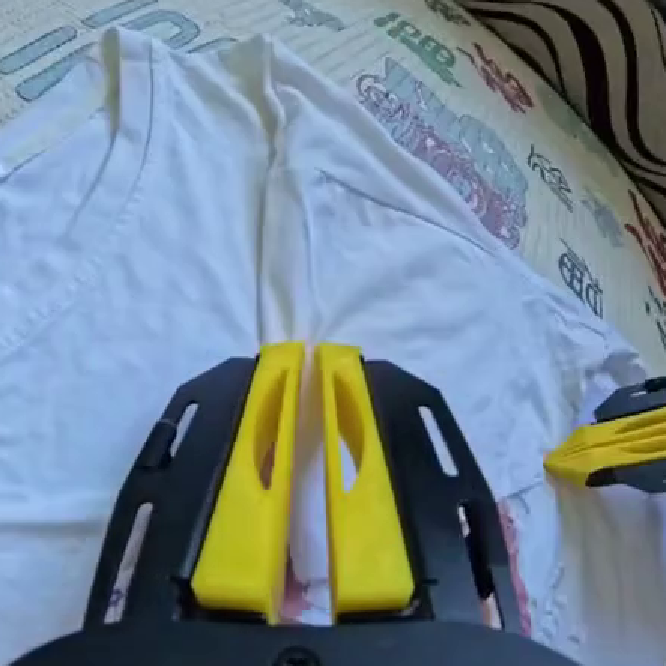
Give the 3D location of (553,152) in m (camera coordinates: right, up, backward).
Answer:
(0.248, 0.199, -0.410)

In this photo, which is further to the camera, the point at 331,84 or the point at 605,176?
the point at 605,176

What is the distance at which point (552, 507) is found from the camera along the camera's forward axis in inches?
8.50

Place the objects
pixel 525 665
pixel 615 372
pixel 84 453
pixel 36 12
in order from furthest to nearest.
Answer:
pixel 615 372, pixel 36 12, pixel 84 453, pixel 525 665

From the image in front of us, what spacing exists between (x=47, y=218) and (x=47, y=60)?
10.6cm

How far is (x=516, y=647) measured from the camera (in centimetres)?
4.6

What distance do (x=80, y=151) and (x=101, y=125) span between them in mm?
19

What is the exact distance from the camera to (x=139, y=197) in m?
0.16

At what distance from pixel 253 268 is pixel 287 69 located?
0.13 meters

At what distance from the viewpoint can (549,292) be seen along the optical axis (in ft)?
0.94

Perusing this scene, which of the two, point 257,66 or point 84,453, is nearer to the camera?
point 84,453

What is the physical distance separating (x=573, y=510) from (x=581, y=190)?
0.35 meters

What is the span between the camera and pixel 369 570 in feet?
0.21

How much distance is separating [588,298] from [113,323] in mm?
345

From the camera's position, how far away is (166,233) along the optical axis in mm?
163

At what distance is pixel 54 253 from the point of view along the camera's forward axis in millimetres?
138

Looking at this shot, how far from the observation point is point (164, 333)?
0.15m

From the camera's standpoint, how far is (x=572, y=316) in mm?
291

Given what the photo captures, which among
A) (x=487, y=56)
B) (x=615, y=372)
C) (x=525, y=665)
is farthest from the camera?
(x=487, y=56)

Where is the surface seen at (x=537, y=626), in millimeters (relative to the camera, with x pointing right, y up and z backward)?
(115, -161, -185)

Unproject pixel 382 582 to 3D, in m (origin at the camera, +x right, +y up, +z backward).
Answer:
(0.008, -0.040, -0.061)

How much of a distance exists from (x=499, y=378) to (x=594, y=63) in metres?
0.54

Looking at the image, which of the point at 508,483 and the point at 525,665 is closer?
the point at 525,665
